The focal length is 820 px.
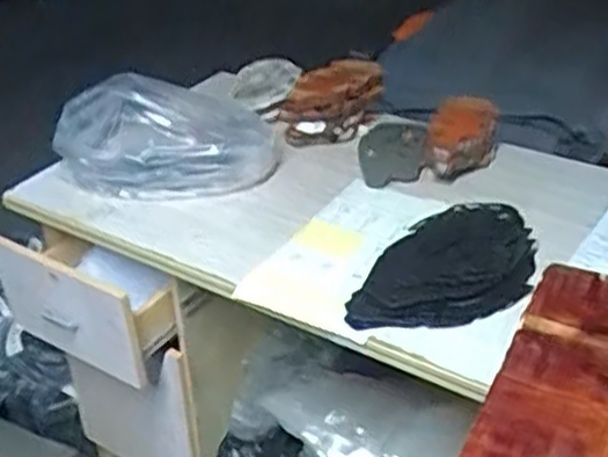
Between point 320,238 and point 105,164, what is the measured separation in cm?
37.6

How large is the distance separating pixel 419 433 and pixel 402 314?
15.08 inches

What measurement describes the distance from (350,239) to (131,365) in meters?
0.384

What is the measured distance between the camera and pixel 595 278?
0.867m

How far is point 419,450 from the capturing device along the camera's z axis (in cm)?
130.1

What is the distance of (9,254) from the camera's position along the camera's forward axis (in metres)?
1.283

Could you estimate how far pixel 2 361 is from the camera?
168.9 cm

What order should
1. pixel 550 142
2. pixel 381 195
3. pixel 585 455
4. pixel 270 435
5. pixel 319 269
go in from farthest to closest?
pixel 550 142 > pixel 270 435 > pixel 381 195 > pixel 319 269 > pixel 585 455

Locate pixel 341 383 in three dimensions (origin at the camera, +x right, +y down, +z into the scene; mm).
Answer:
(64, 269, 1420)

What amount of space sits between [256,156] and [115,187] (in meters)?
0.231

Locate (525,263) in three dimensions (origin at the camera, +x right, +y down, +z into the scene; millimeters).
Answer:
(294, 47, 1083)

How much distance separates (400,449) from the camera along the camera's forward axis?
1315 mm

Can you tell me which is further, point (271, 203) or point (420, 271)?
point (271, 203)

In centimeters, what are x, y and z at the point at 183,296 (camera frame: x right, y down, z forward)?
(-18.8, 10.6, 127.6)

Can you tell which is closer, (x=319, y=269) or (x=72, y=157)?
(x=319, y=269)

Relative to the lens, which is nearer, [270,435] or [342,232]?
[342,232]

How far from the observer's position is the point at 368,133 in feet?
4.708

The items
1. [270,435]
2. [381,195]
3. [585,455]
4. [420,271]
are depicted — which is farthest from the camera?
[270,435]

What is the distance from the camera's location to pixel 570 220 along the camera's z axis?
47.42 inches

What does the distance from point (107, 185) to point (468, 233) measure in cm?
57.9

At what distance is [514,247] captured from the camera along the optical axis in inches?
43.42

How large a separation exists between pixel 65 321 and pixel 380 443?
53.9cm

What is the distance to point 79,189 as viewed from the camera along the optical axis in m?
1.335
